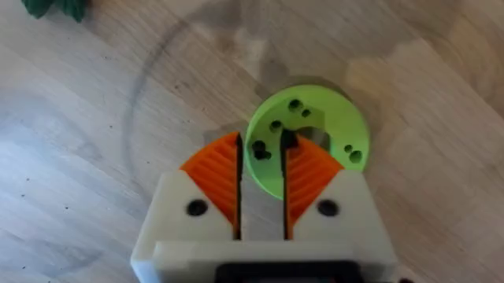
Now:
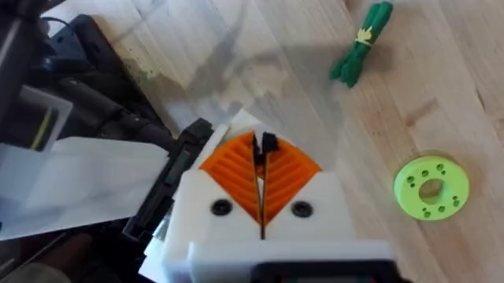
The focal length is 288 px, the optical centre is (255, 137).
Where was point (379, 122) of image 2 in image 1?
[176, 63]
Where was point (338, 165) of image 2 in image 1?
[152, 159]
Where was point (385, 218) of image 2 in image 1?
[267, 211]
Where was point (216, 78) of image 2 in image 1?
out of view
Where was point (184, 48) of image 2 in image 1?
out of view
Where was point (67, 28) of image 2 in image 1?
out of view
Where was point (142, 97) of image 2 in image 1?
out of view
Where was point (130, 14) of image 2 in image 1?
out of view
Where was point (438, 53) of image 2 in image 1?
out of view
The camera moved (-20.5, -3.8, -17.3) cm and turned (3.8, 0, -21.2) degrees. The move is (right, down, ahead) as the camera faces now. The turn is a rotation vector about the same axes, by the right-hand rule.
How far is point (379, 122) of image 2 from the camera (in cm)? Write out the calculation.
In image 1: (176, 63)
Lens distortion: small
Corrected for the turn = (176, 63) rotated by (-3.8, 0, 21.2) degrees = (205, 60)
Parallax in x = 205 - 379 = -174 px
Pixels from centre = 205 - 255 = -50 px
Depth = (focal length · move right - pixels from centre · move ahead) / parallax = (288 · (-20.5) - (-50) · (-17.3)) / (-174) = (-5904 - 865) / (-174) = -6769 / (-174) = 38.9 cm
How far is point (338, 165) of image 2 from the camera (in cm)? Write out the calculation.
In image 1: (152, 159)
Lens distortion: small
Corrected for the turn = (152, 159) rotated by (-3.8, 0, 21.2) degrees = (147, 139)
Parallax in x = 147 - 338 = -191 px
Pixels from centre = 147 - 255 = -108 px
Depth = (focal length · move right - pixels from centre · move ahead) / parallax = (288 · (-20.5) - (-108) · (-17.3)) / (-191) = (-5904 - 1868.4) / (-191) = -7772.4 / (-191) = 40.7 cm
